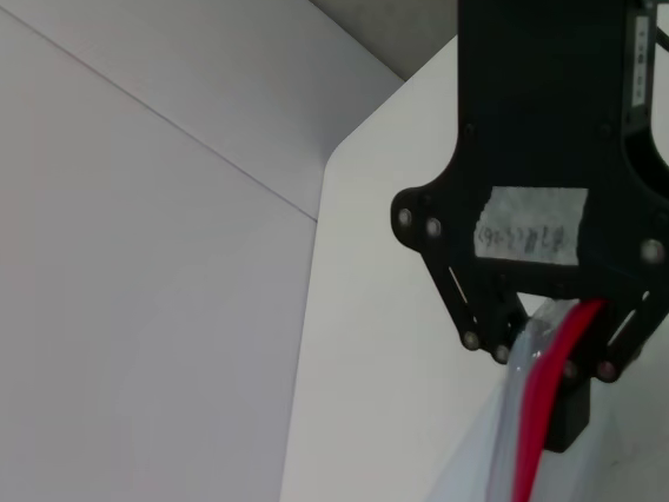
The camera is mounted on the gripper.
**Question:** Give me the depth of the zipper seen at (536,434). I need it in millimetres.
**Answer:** Roughly 137 mm.

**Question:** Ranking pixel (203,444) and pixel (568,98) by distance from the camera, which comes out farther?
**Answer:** Pixel (203,444).

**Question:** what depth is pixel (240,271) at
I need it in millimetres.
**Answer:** Roughly 538 mm.

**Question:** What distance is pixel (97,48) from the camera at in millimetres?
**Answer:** Roughly 546 mm.

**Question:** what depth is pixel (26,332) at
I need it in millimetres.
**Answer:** Roughly 415 mm.

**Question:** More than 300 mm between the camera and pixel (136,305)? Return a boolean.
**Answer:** True

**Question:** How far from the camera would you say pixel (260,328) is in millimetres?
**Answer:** Roughly 526 mm.

